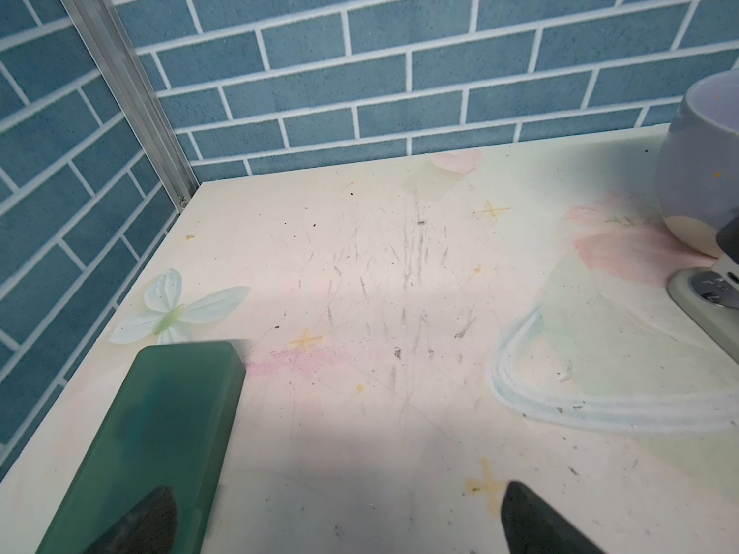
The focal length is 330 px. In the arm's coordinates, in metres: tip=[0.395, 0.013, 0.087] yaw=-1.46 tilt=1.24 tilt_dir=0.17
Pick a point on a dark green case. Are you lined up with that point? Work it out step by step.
Dark green case: at (159, 444)
Going straight down, the gripper lands at: (362, 547)
Error right in the picture ≈ -0.110 m
Error up in the picture ≈ 0.046 m
Picture right, in the arm's axes = (cos(yaw), sin(yaw)) = (cos(-1.46), sin(-1.46)) = (0.111, -0.994)
Picture up, in the arm's axes = (-sin(yaw), cos(yaw)) = (0.994, 0.111)
Move = error right × picture right + error up × picture up = -0.110 × (0.111, -0.994) + 0.046 × (0.994, 0.111) = (0.034, 0.114) m
Target = tip + move = (0.395, 0.013) + (0.034, 0.114) = (0.429, 0.127) m
Distance to move = √(0.034² + 0.114²) = 0.119 m
Lined up (within 0.02 m)? 0.119 ≥ 0.02, so no
